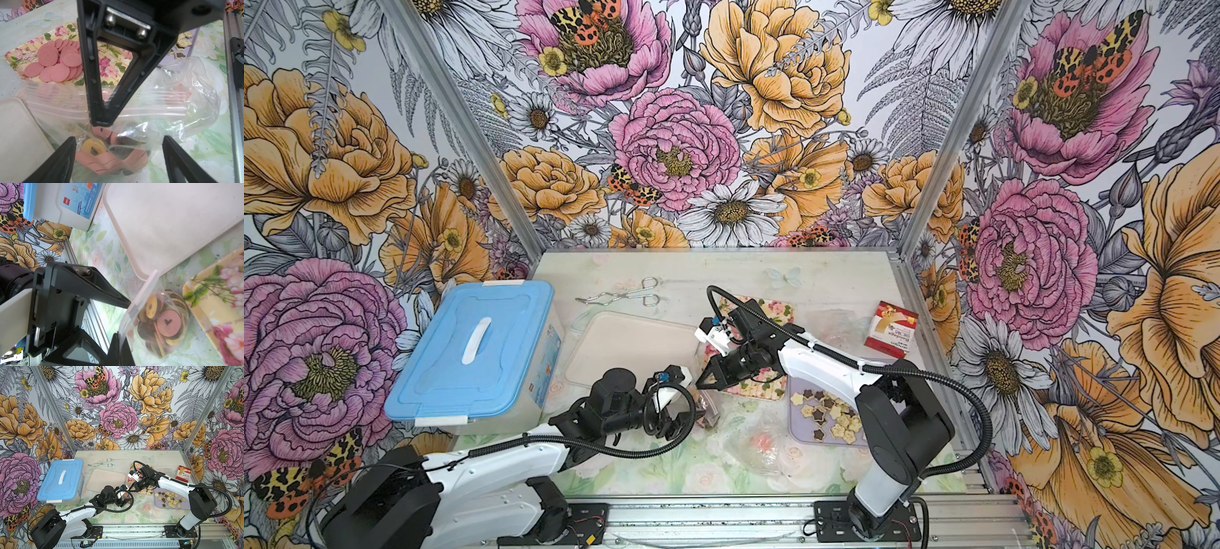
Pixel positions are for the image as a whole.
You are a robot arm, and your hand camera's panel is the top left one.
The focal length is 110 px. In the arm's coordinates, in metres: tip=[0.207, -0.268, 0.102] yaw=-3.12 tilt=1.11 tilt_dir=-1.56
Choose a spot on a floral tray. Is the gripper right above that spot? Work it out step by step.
Floral tray: pixel (21, 53)
Going straight down, the gripper lands at: (119, 154)
Gap right in the image ≈ -0.267 m
Gap up in the image ≈ 0.217 m
Image right, in the arm's axes = (cos(yaw), sin(yaw)) = (cos(-3.12), sin(-3.12)) = (-1.000, -0.022)
Image up, in the arm's axes = (-sin(yaw), cos(yaw)) = (0.022, -1.000)
Move = gap right × image right + gap up × image up = -0.267 × (-1.000, -0.022) + 0.217 × (0.022, -1.000) = (0.272, -0.211) m
Goal = tip + move = (0.207, -0.268) + (0.272, -0.211) = (0.479, -0.479) m
Distance to move = √(0.272² + (-0.211)²) = 0.344 m
Lined up (within 0.02 m)? 0.344 ≥ 0.02, so no
